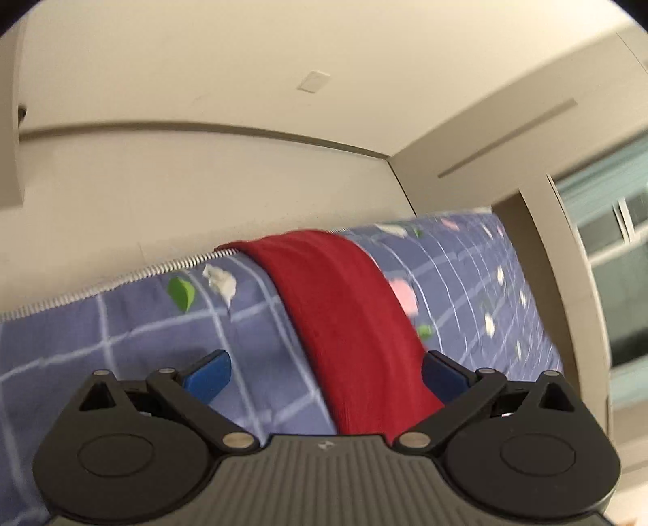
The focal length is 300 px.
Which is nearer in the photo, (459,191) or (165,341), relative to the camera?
(165,341)

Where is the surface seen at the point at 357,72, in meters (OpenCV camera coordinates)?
(0.112, -0.772, 0.913)

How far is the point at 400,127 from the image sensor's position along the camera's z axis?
1.416m

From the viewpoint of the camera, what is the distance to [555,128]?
1.062 meters

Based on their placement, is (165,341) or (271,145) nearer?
(165,341)

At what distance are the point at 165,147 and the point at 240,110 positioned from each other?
1.008 feet

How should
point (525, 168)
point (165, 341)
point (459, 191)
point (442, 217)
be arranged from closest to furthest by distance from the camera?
point (165, 341)
point (442, 217)
point (525, 168)
point (459, 191)

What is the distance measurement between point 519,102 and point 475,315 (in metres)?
1.436

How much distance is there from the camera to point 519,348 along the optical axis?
64.6cm

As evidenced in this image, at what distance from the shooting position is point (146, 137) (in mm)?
723

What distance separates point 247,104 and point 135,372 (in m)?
1.030

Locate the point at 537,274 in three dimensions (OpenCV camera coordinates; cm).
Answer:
(118.0, -3.6, 138.6)

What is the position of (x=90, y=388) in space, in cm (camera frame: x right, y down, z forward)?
(-7.5, 3.4, 6.9)

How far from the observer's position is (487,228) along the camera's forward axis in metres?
0.791

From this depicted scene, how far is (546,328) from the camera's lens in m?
1.383

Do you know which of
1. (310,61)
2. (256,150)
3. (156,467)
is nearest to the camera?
(156,467)

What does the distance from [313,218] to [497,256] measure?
64.9 centimetres

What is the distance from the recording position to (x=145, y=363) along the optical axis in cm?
12.0

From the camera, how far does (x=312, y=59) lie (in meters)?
0.783

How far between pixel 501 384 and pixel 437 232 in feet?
1.373

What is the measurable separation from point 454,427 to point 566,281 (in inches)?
66.74

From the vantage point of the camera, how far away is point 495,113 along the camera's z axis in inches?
49.02

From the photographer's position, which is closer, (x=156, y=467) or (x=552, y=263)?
(x=156, y=467)
